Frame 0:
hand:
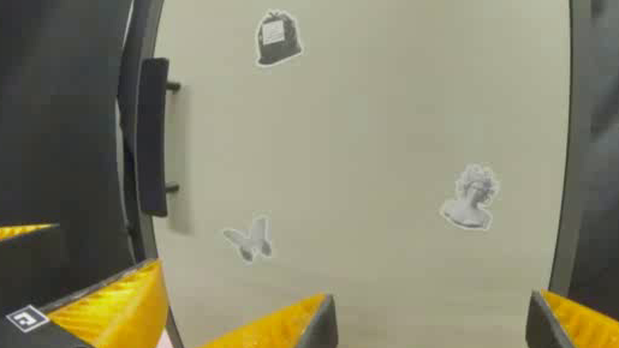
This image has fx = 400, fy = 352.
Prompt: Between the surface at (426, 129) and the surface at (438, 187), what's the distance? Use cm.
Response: 4.8 cm

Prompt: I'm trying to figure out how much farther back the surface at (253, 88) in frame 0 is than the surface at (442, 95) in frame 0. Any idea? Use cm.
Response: 4.7 cm

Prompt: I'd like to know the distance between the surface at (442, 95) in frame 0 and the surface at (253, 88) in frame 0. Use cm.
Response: 14.2 cm

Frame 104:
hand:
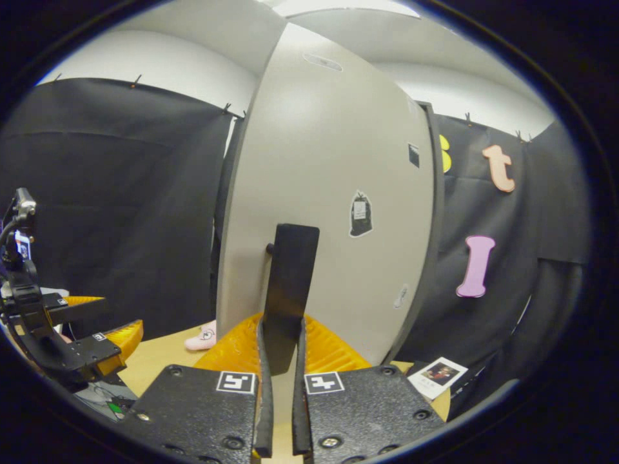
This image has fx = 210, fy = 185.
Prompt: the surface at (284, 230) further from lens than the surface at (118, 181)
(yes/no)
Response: no

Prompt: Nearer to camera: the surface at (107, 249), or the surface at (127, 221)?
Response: the surface at (107, 249)

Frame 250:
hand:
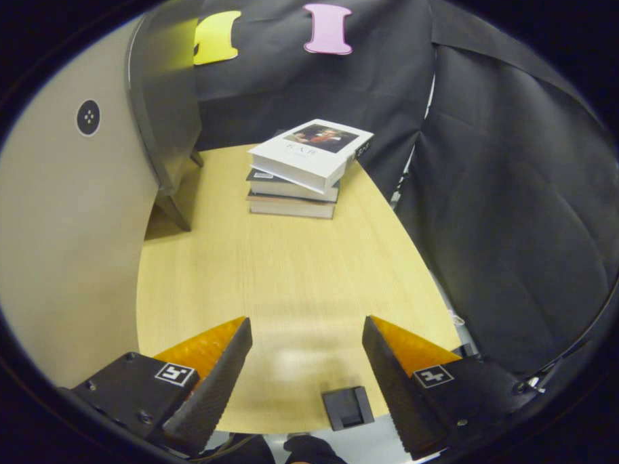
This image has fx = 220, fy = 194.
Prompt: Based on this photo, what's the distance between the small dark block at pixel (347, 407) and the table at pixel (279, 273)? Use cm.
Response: 26.1 cm

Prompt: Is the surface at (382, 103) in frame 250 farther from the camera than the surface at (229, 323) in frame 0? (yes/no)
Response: yes

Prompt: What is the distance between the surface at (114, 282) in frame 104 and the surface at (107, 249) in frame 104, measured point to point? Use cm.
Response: 13.2 cm

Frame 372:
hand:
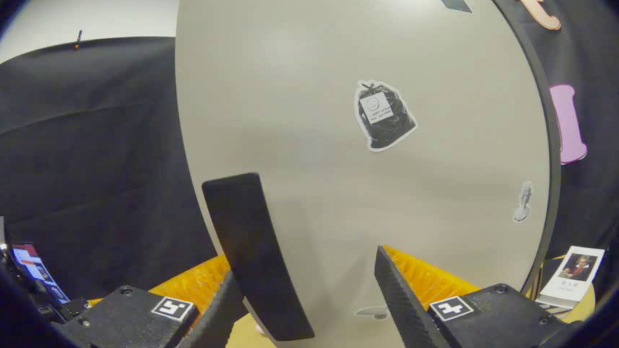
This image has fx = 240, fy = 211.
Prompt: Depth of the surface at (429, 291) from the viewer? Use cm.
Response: 8.9 cm

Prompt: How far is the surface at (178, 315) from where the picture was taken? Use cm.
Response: 6.2 cm

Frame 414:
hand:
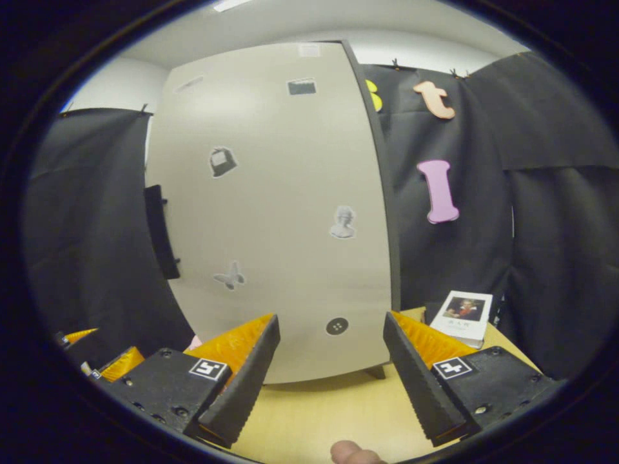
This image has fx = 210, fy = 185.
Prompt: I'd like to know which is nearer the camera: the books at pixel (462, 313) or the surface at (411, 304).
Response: the books at pixel (462, 313)

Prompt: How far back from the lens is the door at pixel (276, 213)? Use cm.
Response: 27.0 cm

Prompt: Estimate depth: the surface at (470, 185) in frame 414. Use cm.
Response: 70.9 cm

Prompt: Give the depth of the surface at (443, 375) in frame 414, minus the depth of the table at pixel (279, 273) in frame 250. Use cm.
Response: -30.3 cm

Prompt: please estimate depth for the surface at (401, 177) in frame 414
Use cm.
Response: 76.6 cm

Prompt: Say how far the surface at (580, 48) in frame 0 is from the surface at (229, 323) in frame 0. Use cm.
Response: 39.2 cm

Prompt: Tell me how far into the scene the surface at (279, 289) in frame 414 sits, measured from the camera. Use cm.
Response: 28.6 cm

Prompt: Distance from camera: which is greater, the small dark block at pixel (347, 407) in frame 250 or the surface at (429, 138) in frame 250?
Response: the surface at (429, 138) in frame 250

